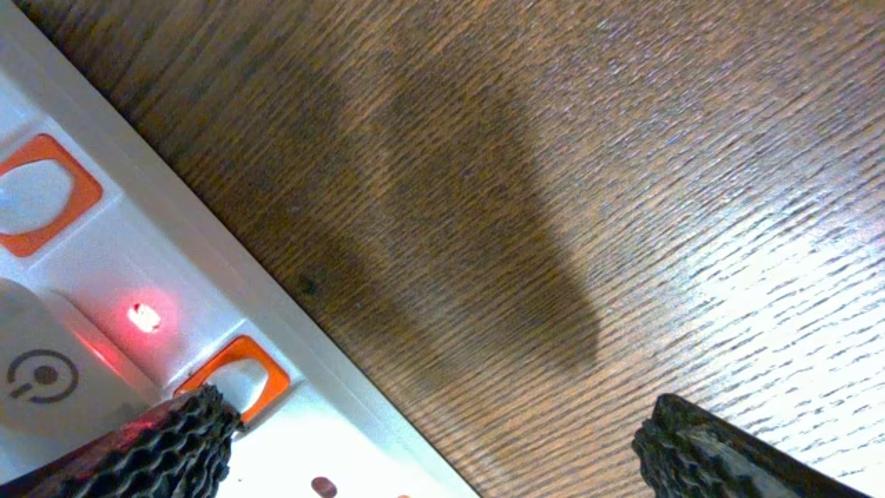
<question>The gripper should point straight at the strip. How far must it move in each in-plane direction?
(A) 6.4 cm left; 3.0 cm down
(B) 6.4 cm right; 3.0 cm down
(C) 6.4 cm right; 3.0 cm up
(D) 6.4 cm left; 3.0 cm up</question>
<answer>D</answer>
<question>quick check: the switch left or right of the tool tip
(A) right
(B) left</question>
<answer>B</answer>
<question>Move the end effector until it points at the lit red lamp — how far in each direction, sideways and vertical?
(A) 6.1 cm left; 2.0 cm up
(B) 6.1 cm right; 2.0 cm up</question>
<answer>A</answer>
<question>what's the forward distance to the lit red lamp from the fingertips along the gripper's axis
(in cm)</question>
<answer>0.6 cm.</answer>
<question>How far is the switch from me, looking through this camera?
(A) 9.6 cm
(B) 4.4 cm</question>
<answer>A</answer>
